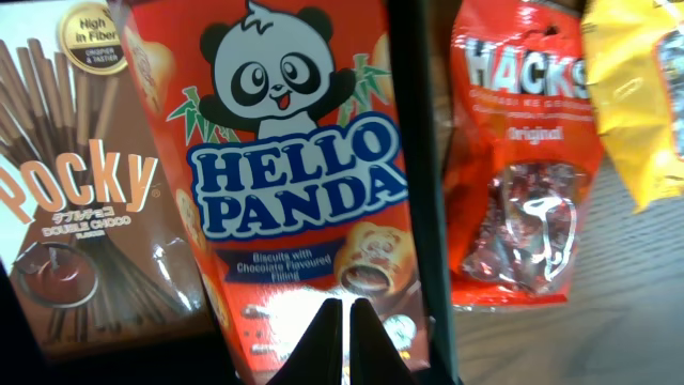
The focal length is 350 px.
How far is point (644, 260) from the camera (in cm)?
24.4
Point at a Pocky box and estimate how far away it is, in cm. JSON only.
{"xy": [96, 251], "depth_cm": 14.8}
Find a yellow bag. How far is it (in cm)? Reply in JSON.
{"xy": [633, 30], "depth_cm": 16.9}
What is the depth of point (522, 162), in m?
0.17
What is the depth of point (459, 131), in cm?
16.5
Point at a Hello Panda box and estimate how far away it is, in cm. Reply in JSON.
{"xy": [262, 74], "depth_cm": 8.5}
